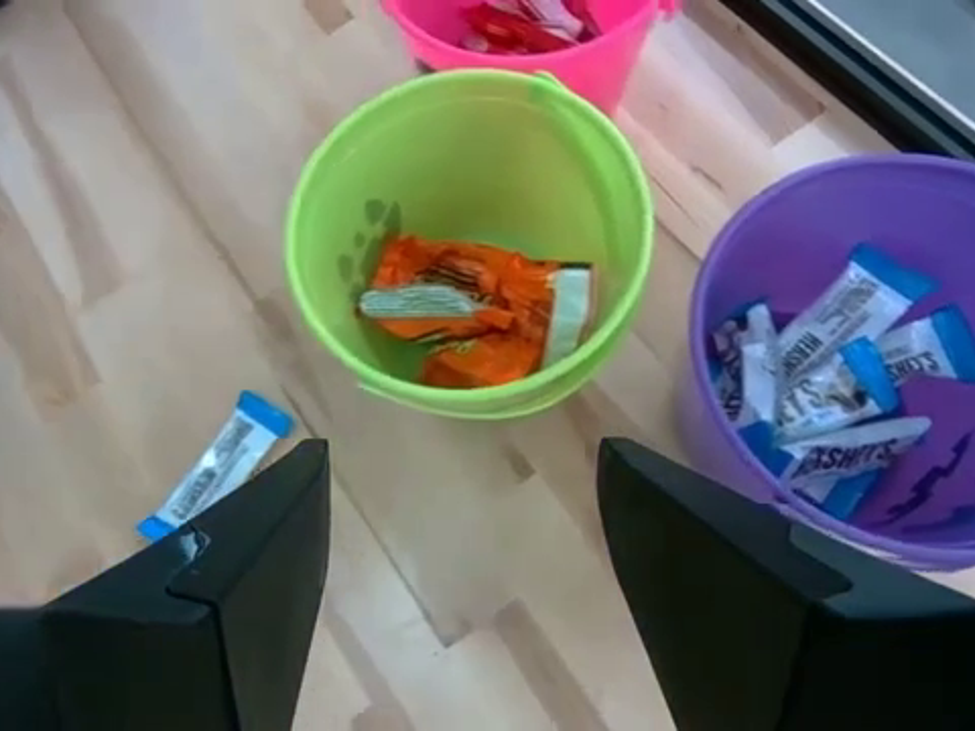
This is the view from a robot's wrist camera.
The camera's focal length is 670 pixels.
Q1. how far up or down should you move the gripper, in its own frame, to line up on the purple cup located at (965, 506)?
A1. down: 8.4 centimetres

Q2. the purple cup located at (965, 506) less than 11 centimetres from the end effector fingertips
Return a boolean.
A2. false

